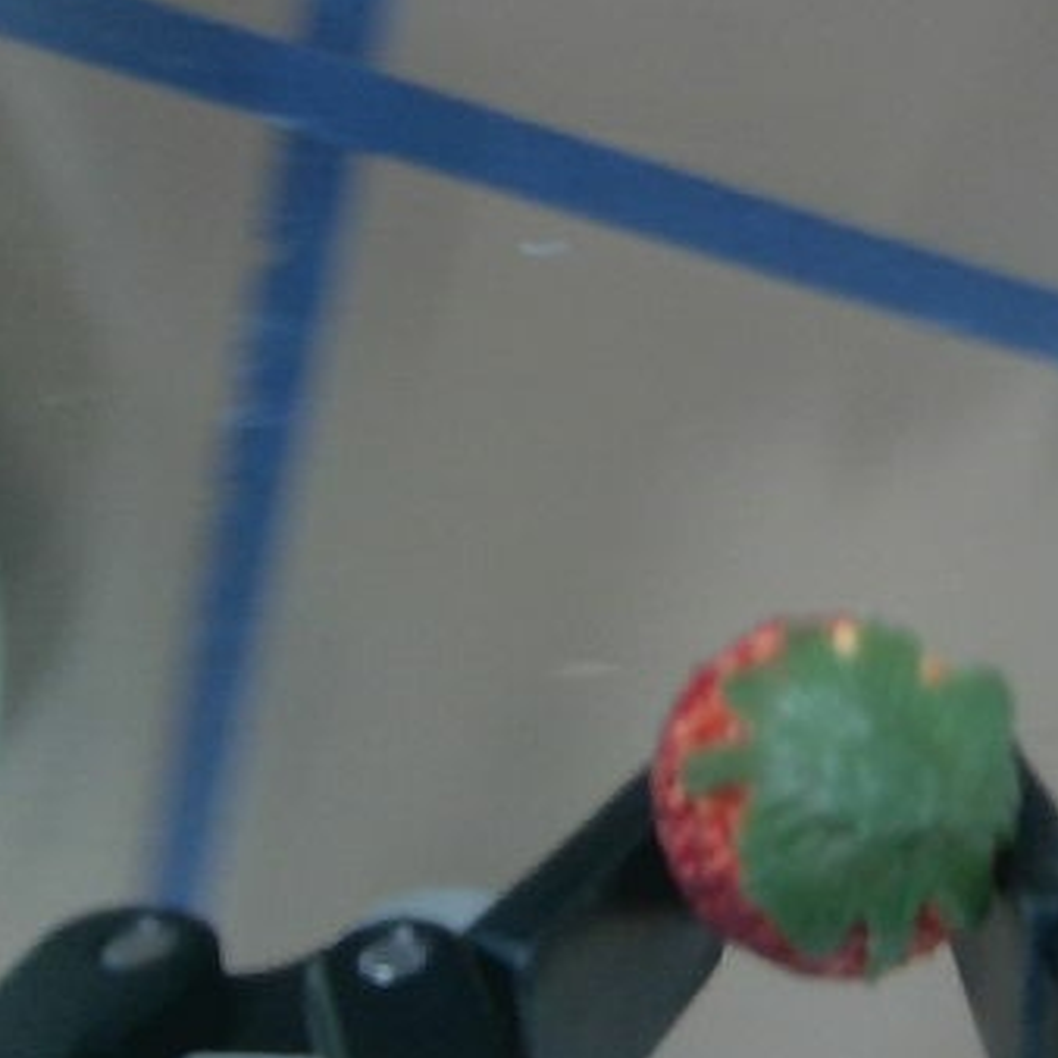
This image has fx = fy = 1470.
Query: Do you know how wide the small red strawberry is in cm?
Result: 3.1cm.
